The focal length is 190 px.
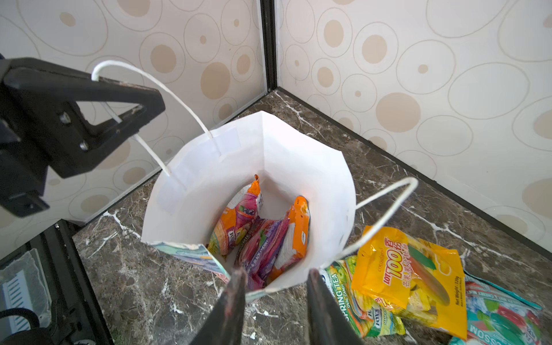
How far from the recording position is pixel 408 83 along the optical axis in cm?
44.1

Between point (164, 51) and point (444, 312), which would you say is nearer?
point (444, 312)

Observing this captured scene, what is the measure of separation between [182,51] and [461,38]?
0.58 meters

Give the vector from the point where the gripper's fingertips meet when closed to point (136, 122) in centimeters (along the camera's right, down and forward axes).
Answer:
(-11.6, -8.8, 6.7)

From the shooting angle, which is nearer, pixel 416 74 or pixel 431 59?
pixel 431 59

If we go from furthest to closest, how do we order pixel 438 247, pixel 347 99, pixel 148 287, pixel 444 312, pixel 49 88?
pixel 347 99 > pixel 148 287 > pixel 438 247 > pixel 444 312 > pixel 49 88

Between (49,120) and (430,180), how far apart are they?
2.257 feet

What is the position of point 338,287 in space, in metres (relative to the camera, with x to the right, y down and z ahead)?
(0.117, 0.203, 0.358)

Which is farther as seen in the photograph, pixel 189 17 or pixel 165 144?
pixel 165 144

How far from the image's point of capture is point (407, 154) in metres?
0.54

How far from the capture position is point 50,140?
0.13 meters

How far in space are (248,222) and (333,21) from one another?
491 mm

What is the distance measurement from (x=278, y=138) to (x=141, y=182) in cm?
51.7

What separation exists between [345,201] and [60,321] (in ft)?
1.85

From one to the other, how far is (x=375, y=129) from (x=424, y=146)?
127mm

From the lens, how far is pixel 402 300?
1.011 ft

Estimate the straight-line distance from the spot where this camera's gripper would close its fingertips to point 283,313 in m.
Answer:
0.34

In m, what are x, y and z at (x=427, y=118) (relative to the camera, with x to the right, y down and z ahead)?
(0.358, -0.115, 0.456)

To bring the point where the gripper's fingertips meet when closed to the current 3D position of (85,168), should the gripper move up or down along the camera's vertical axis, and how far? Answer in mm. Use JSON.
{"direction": "up", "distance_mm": 52}

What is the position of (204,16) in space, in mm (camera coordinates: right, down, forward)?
(-175, -353, 471)

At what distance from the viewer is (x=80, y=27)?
337 millimetres

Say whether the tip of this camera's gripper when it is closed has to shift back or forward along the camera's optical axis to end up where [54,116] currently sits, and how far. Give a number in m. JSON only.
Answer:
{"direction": "forward", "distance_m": 0.029}

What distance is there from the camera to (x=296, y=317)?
14.38 inches

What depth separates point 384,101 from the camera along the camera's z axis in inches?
19.83

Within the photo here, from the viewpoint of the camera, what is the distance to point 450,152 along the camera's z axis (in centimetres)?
46.2

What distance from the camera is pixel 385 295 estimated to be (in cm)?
32.0

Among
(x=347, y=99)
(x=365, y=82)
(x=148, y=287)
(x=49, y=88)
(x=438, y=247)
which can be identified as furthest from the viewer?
(x=347, y=99)
